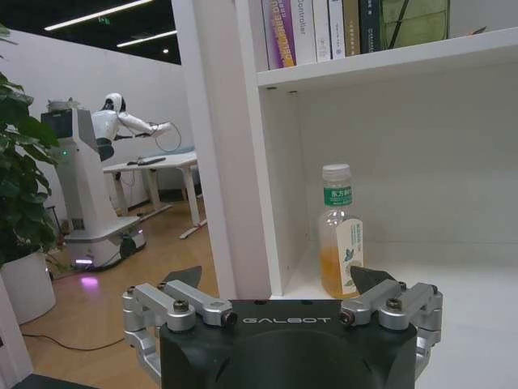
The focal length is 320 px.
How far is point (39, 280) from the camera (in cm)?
200.8
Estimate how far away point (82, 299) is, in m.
2.168
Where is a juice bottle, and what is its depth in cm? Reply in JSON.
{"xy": [341, 230], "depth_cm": 46.1}
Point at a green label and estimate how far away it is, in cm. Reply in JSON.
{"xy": [335, 196], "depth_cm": 46.4}
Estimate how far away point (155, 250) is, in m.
2.878
